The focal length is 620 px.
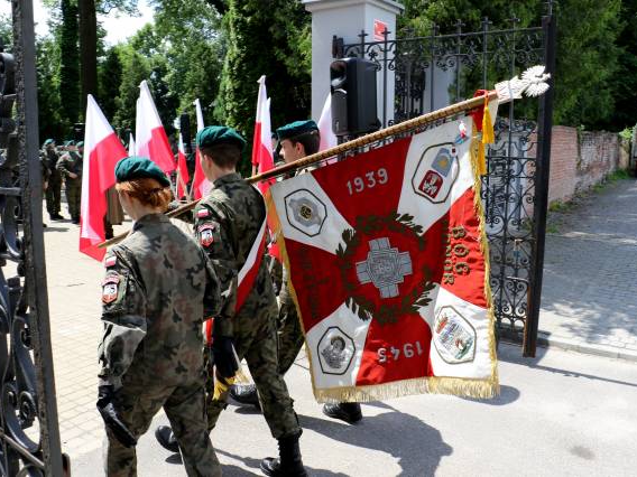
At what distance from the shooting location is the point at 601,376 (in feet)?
18.5

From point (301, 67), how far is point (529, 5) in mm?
4737

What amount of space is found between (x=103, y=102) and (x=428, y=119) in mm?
37669

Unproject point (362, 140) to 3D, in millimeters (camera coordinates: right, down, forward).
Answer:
(248, -549, 3450)

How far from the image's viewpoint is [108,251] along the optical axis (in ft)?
8.86

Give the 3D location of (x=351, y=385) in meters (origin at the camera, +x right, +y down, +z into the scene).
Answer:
(0.20, 0.91, 3.82)

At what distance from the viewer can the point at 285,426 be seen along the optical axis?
144 inches

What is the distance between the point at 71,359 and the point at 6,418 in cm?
361

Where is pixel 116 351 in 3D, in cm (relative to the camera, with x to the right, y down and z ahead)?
(-84, 47, 256)

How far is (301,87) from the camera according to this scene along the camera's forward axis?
15192 mm

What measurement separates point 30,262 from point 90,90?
1895cm

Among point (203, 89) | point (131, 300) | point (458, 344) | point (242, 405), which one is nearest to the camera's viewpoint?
point (131, 300)

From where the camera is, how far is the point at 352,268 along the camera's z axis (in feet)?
12.5

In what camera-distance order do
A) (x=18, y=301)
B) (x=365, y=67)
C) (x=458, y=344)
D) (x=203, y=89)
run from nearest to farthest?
1. (x=18, y=301)
2. (x=458, y=344)
3. (x=365, y=67)
4. (x=203, y=89)

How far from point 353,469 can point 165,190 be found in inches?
86.8

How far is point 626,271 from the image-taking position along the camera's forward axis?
9.80 meters

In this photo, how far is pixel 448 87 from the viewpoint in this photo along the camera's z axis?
10752mm

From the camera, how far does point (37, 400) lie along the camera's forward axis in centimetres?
221

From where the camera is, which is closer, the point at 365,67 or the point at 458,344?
the point at 458,344

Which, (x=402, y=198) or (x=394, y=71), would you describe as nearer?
(x=402, y=198)

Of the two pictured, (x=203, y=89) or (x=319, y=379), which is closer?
(x=319, y=379)

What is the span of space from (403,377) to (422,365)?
5.6 inches

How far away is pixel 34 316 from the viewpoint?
2.11m
